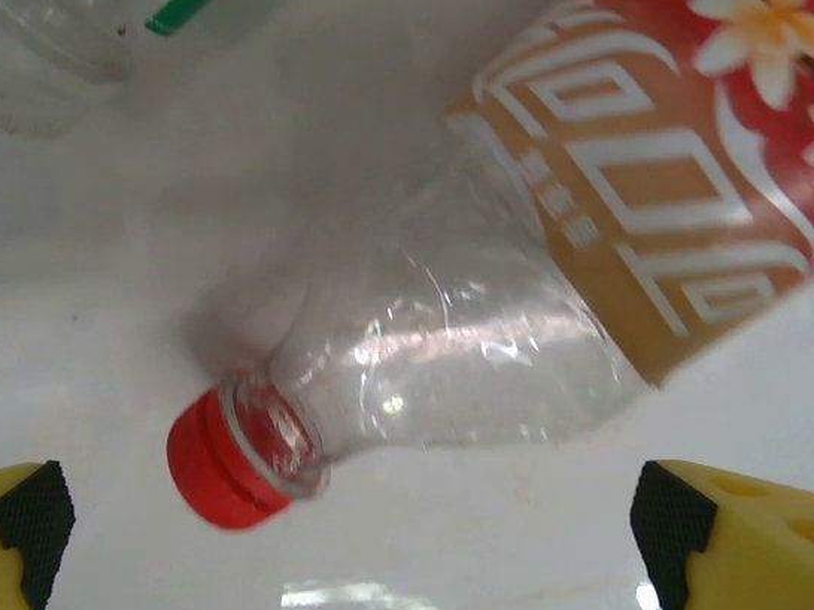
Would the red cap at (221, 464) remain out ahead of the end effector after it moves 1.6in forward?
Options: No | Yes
No

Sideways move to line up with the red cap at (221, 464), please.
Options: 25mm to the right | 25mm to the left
25mm to the left

